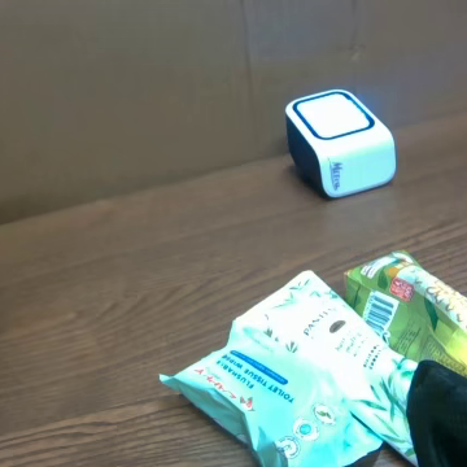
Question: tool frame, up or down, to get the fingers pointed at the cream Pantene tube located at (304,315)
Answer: down

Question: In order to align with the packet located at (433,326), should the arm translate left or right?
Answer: right

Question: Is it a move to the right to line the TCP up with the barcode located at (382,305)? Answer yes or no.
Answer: yes

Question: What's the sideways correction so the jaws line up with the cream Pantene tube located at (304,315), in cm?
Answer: 9 centimeters right

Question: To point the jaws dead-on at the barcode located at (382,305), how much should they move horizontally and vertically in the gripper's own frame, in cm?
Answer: 14 centimeters right, then 10 centimeters down

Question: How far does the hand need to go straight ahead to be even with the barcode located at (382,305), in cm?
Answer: approximately 17 centimeters

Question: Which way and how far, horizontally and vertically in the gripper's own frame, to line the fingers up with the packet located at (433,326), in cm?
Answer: 15 centimeters right, then 9 centimeters down

